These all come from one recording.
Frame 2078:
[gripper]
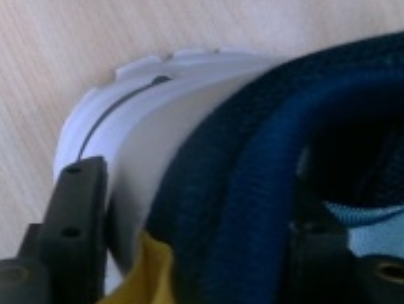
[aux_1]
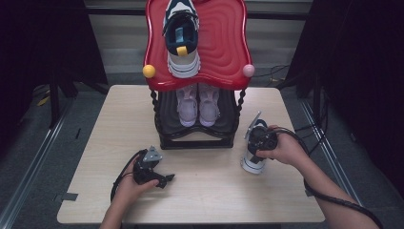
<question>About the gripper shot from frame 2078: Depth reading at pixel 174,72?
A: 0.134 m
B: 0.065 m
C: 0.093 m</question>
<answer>A</answer>
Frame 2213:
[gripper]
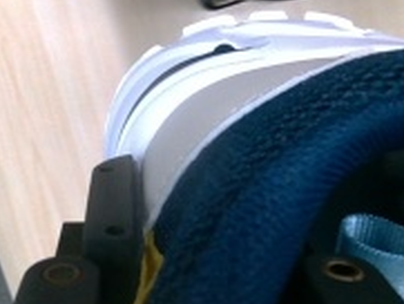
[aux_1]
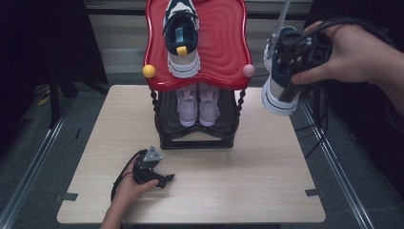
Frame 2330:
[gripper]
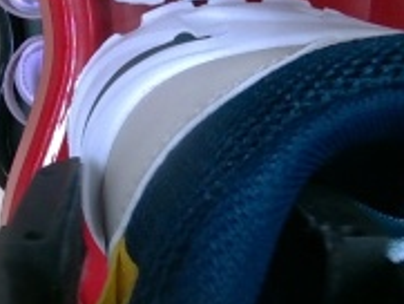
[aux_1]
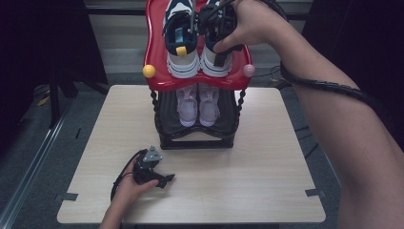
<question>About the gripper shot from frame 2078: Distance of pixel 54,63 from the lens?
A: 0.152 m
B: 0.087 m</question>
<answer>A</answer>
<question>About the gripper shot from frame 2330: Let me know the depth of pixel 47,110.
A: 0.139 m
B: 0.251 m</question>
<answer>A</answer>
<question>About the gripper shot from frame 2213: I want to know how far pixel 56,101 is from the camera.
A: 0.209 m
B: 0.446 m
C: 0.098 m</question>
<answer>B</answer>
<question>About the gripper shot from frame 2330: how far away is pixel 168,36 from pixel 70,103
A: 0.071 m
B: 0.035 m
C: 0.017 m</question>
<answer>B</answer>
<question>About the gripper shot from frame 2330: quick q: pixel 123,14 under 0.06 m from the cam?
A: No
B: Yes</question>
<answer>A</answer>
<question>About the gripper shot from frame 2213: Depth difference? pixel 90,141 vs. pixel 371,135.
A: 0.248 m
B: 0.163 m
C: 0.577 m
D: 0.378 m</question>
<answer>D</answer>
